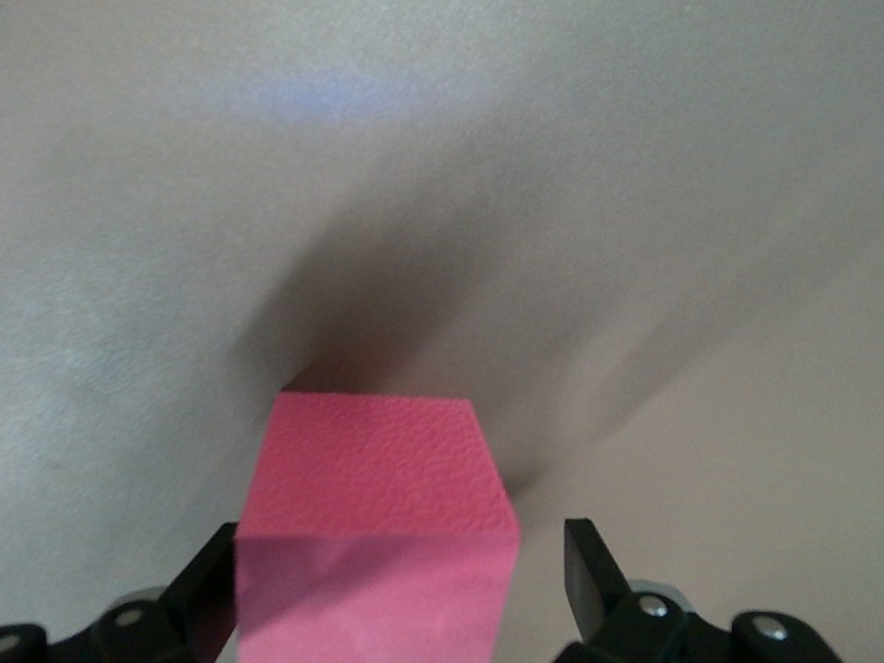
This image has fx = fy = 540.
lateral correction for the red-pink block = 0.3 cm to the left
